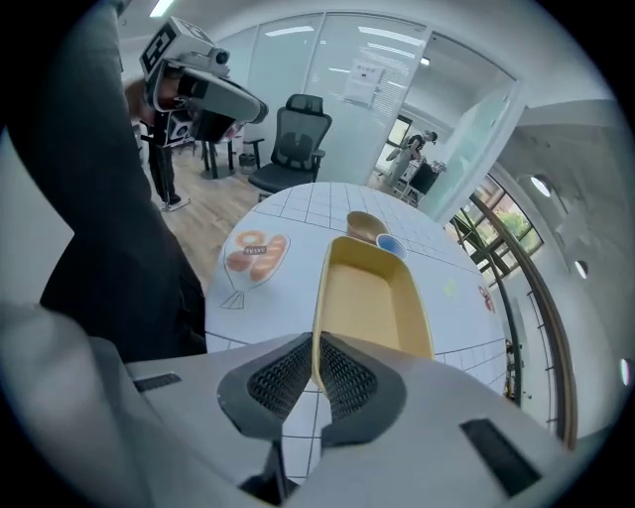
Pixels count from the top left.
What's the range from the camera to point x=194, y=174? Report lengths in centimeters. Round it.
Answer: Its depth is about 175 cm.
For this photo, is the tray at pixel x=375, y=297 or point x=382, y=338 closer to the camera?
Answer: Point x=382, y=338, by the look of it.
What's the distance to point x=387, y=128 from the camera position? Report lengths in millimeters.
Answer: Approximately 1159 mm.
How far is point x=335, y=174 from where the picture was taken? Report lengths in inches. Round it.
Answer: It's 69 in away.
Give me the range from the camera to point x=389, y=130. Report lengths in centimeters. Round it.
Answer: Roughly 116 cm.
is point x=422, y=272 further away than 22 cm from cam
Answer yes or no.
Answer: Yes
